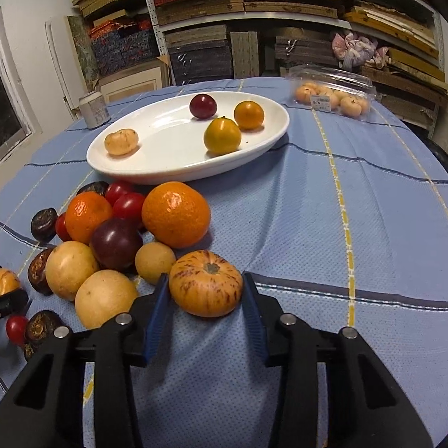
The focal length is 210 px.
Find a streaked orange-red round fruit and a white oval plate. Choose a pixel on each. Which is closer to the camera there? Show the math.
Streaked orange-red round fruit: at (205, 283), depth ≈ 10.3 cm
White oval plate: at (146, 172), depth ≈ 16.1 cm
Depths: 10.3 < 16.1
Closer: streaked orange-red round fruit
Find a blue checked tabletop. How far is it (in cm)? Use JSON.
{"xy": [363, 214], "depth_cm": 14.6}
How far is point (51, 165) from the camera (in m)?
0.340
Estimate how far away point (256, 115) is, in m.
0.225
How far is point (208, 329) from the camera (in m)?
0.114
